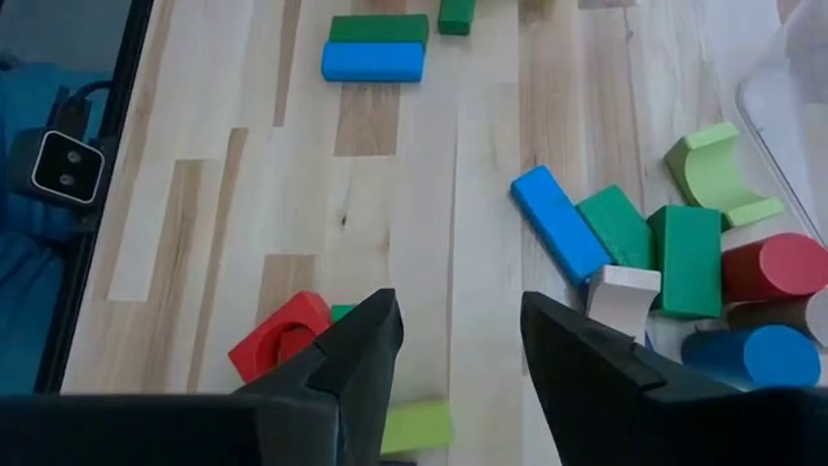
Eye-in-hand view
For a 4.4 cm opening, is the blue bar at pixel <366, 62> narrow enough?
yes
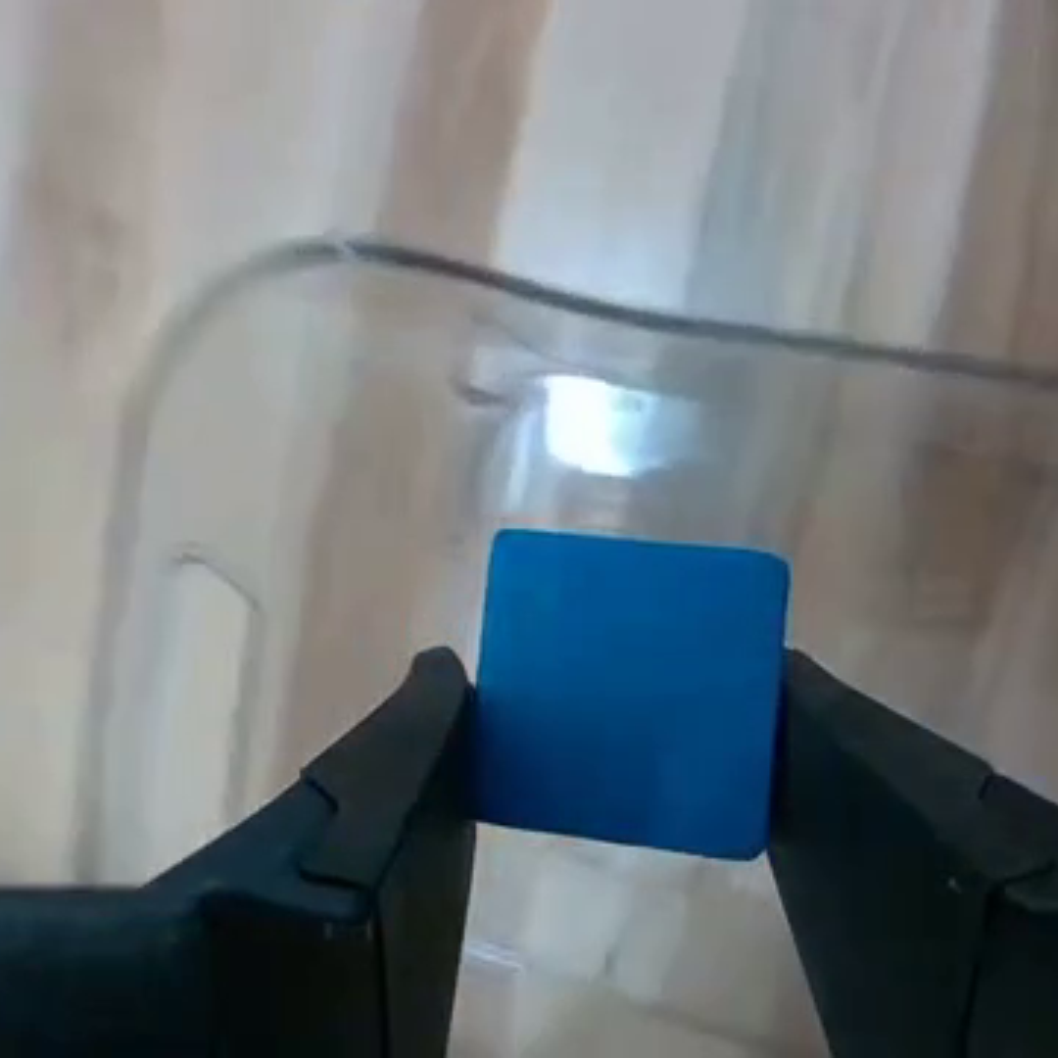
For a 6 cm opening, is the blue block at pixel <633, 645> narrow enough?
yes
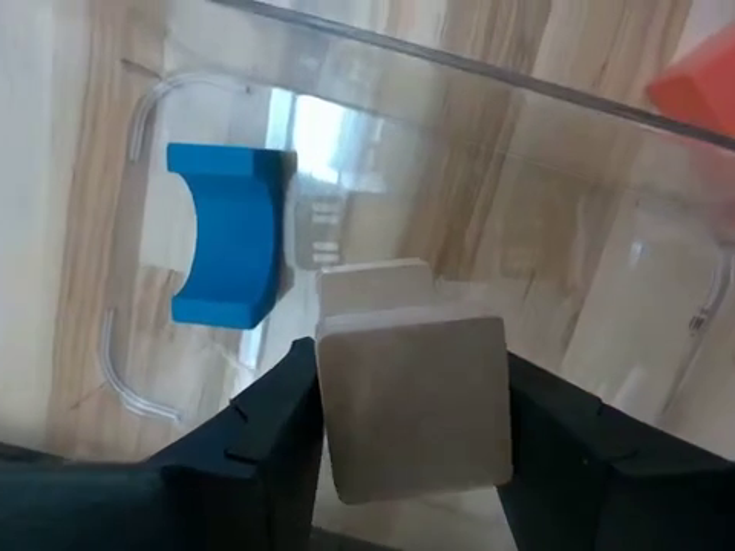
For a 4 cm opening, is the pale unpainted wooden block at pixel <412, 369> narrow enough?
yes
